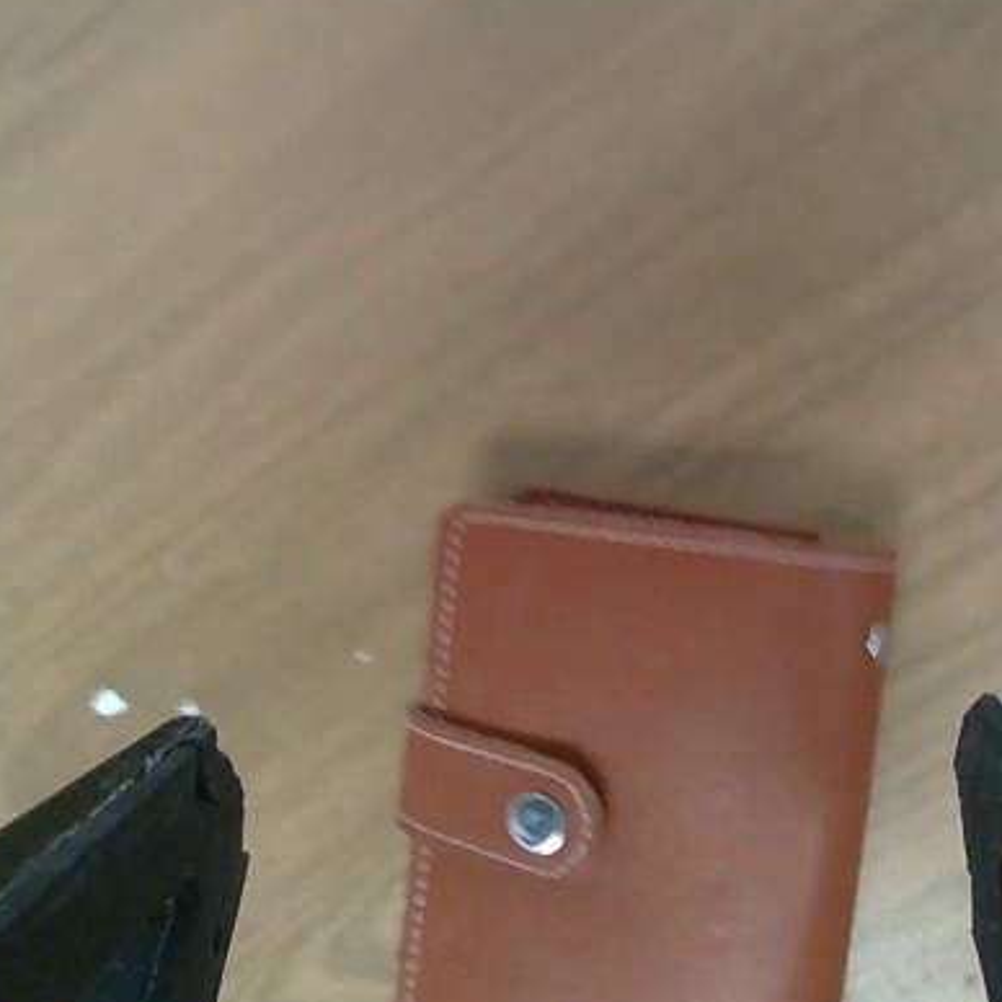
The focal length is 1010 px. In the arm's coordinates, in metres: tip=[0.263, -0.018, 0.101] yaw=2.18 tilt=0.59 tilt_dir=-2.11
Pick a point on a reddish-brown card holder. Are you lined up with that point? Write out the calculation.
Reddish-brown card holder: pixel (646, 719)
Going straight down, the gripper lands at: (721, 653)
Offset right in the picture ≈ -0.012 m
Offset up in the picture ≈ -0.011 m
Picture right, in the arm's axes = (cos(yaw), sin(yaw)) = (cos(2.18), sin(2.18)) = (-0.572, 0.820)
Picture up, in the arm's axes = (-sin(yaw), cos(yaw)) = (-0.820, -0.572)
Move = offset right · picture right + offset up · picture up = -0.012 · (-0.572, 0.820) + (-0.011) · (-0.820, -0.572) = (0.016, -0.004) m
Target = tip + move = (0.263, -0.018) + (0.016, -0.004) = (0.279, -0.022) m
Distance to move = √(0.016² + (-0.004)²) = 0.016 m
Lined up (within 0.02 m)? 0.016 < 0.02, so yes
